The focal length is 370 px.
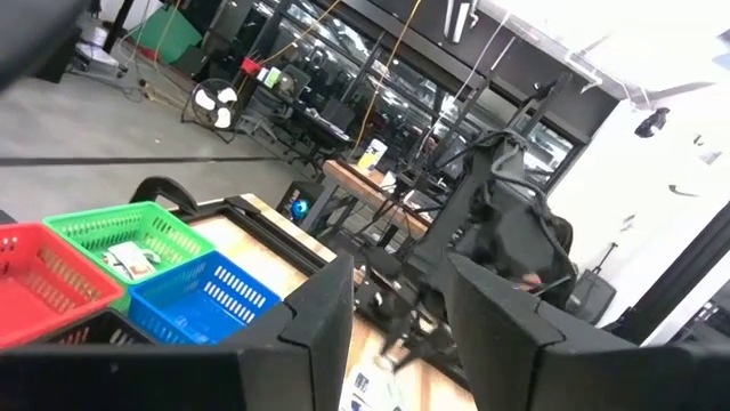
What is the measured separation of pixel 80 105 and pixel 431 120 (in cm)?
304.5

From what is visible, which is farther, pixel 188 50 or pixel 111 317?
pixel 188 50

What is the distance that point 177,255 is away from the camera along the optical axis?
0.494 meters

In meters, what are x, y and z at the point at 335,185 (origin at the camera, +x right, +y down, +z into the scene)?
(-0.169, -0.127, 1.986)

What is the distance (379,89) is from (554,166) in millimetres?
2039

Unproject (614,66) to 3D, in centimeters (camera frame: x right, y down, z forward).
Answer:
(240.3, -138.6, 356.1)

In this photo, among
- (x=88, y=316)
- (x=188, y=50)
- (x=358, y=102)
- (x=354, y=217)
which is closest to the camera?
(x=88, y=316)

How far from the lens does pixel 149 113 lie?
3461 millimetres

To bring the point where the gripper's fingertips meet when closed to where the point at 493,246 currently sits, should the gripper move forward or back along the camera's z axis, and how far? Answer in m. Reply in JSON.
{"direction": "forward", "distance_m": 0.288}

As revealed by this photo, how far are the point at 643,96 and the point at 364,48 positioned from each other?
279.2 cm

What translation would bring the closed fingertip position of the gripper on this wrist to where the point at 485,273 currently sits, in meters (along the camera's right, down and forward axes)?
(0.019, -0.003, -0.019)

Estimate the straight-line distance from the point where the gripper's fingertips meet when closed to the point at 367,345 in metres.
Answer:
0.545

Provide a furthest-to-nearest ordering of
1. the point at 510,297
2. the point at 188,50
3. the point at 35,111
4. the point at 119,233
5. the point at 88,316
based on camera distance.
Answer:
the point at 188,50, the point at 35,111, the point at 119,233, the point at 88,316, the point at 510,297

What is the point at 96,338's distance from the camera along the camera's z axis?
308mm

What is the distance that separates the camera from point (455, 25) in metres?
3.415

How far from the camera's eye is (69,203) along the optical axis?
5.774 ft

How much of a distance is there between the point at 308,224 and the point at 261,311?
5.092ft

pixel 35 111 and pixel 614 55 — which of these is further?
pixel 614 55

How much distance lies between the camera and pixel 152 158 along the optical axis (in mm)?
2695

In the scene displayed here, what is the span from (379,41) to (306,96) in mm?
975

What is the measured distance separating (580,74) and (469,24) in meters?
1.206

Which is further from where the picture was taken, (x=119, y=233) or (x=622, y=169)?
(x=622, y=169)

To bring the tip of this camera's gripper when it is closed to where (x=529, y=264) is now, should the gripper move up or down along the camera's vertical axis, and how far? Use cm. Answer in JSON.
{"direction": "down", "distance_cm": 3.8}

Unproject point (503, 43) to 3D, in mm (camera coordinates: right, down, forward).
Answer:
(1378, -1672, 3719)

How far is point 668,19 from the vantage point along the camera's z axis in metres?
2.735

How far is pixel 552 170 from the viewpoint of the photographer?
12.865 ft

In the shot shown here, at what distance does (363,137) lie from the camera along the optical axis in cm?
400.1
